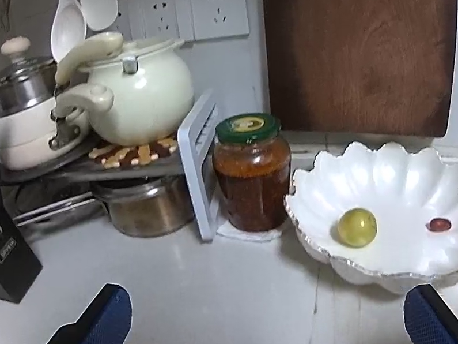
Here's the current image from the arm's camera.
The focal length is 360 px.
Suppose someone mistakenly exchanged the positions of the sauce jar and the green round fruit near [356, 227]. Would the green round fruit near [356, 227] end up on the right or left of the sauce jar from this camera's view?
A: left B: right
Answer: A: left
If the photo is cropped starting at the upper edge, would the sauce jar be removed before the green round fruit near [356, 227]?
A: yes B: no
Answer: A: yes
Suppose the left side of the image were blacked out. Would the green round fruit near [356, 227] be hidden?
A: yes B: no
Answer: B: no
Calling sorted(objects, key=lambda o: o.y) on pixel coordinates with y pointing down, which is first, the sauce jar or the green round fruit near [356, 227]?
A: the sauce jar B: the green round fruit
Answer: A: the sauce jar
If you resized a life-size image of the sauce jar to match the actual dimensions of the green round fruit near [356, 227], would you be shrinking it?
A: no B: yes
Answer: B: yes
